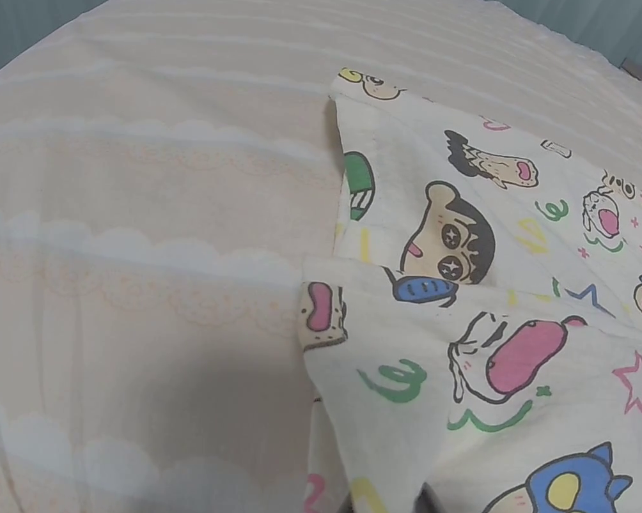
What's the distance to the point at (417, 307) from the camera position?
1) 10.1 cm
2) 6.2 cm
1) 10.1 cm
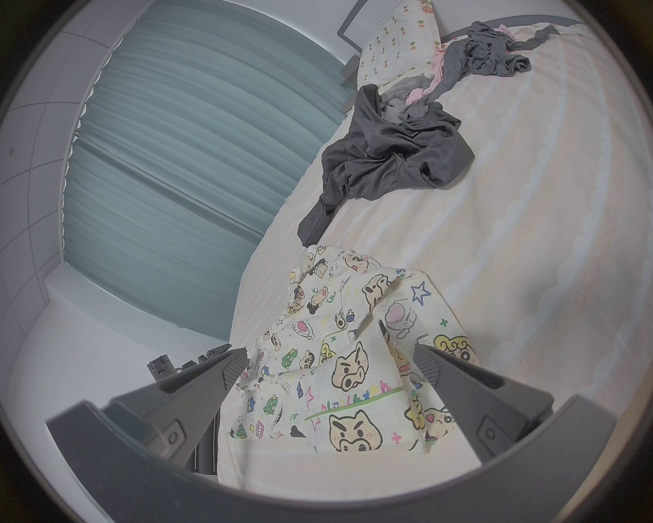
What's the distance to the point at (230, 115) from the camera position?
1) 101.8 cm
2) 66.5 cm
1) 101.8 cm
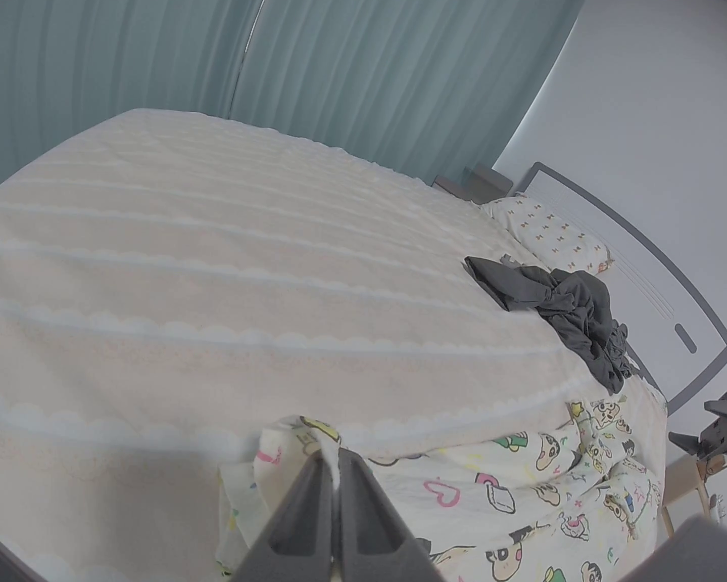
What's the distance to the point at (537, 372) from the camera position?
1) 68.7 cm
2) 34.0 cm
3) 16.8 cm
2) 34.0 cm
